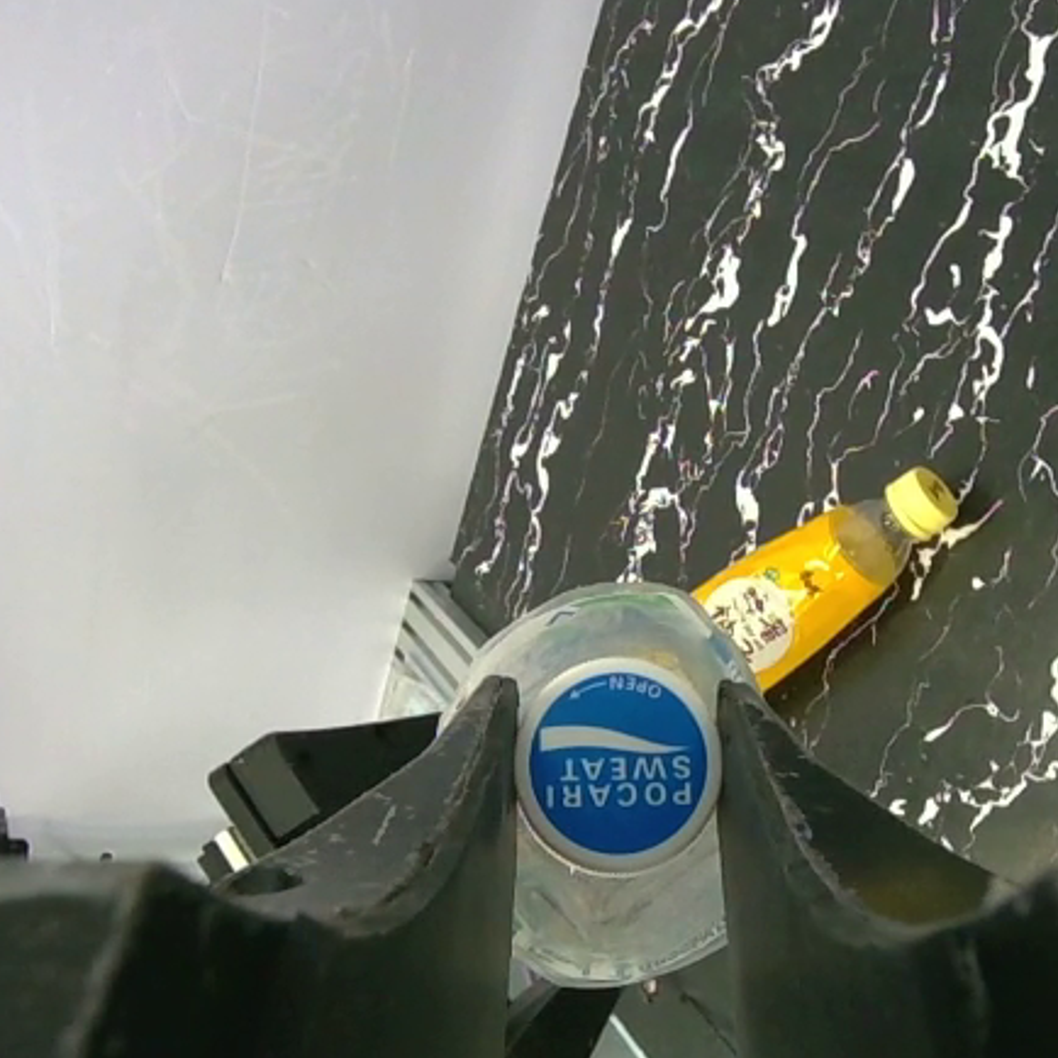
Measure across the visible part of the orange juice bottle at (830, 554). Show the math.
Physical size ≈ 5.0 cm
Endpoints: (806, 522), (869, 606)
Apparent size = √((869 − 806)² + (606 − 522)²) = 105 px
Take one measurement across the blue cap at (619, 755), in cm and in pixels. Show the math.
Physical size ≈ 2.9 cm
Endpoints: (619, 659), (619, 871)
Apparent size = 871 − 659 = 212 px
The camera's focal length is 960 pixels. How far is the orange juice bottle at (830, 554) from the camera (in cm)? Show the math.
Depth = focal length × physical size / apparent size = 960 × 5.0 / 105 = 45.7 cm
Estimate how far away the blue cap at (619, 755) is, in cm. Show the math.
Depth = focal length × physical size / apparent size = 960 × 2.9 / 212 = 13.1 cm
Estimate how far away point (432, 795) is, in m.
0.096
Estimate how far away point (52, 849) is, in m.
0.815
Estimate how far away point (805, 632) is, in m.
0.467
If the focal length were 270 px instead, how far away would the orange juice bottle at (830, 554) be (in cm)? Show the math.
Depth = focal length × physical size / apparent size = 270 × 5.0 / 105 = 12.9 cm
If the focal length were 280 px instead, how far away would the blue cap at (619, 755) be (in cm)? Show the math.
Depth = focal length × physical size / apparent size = 280 × 2.9 / 212 = 3.8 cm
